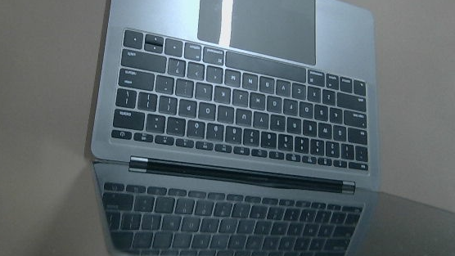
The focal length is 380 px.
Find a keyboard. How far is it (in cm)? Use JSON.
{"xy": [187, 94], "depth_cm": 35.4}
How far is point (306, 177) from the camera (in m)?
0.383
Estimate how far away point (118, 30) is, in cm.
34.4
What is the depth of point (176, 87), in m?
0.352
